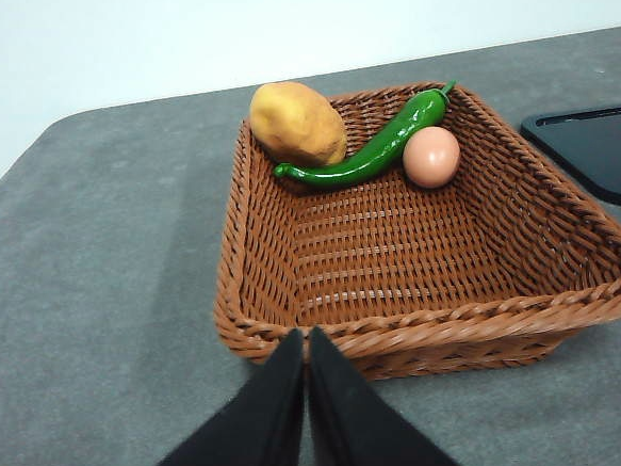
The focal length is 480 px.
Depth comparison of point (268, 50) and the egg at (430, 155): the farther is point (268, 50).
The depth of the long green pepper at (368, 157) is 15.4 in.
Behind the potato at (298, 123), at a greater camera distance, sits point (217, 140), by 7.3 in.
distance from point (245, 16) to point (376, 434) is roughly 25.9 in
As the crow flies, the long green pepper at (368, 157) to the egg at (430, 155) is 2.1 in.
